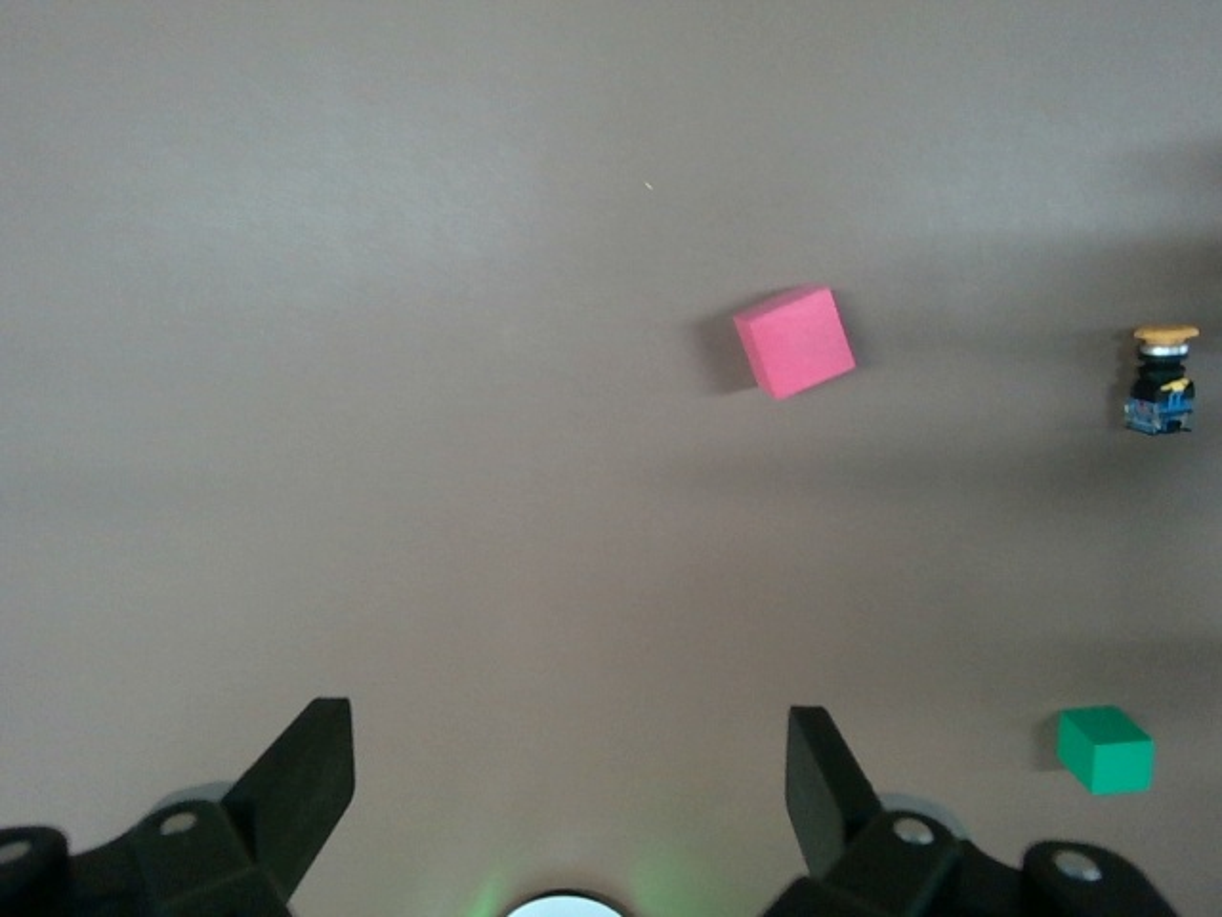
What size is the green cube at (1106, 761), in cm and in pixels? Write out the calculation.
True span ≈ 7.1 cm
Opposite edges: (1106, 707), (1106, 793)
Span in the image = 793 - 707 = 86 px
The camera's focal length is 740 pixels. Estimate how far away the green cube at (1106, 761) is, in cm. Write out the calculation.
Depth = focal length * true span / span in the image = 740 * 7.1 / 86 = 61.1 cm
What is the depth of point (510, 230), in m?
0.54
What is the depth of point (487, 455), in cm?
58.6
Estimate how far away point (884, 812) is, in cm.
11.3
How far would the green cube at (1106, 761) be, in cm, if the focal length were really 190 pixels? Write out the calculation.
Depth = focal length * true span / span in the image = 190 * 7.1 / 86 = 15.7 cm
